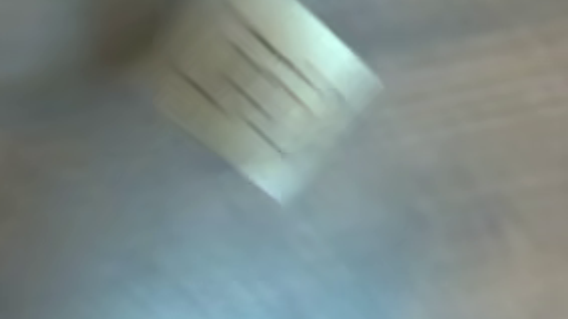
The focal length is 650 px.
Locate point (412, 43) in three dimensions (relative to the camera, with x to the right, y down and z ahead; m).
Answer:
(0.030, -0.027, 0.150)

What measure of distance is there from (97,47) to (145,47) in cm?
1.0

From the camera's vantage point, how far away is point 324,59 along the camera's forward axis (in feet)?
0.380

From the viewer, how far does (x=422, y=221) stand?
16.2 centimetres

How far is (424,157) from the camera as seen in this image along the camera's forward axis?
158 millimetres

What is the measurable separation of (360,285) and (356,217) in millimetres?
18

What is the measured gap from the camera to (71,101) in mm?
141

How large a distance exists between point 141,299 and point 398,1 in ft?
0.301

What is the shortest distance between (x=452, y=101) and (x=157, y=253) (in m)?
0.078

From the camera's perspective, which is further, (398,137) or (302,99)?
(398,137)

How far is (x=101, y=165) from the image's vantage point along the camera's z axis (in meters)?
0.145

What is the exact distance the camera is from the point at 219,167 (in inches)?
5.91

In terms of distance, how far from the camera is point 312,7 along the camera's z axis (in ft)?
0.472

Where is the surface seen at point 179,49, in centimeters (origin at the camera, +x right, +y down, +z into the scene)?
(-1.8, -1.9, 11.3)

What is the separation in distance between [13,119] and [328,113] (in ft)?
0.228

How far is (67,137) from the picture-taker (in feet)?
0.468

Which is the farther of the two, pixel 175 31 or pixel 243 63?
pixel 175 31

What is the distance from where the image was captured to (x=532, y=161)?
163mm

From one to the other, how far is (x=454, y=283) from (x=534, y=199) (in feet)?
0.097

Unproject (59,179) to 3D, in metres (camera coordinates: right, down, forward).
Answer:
(-0.050, 0.004, 0.145)
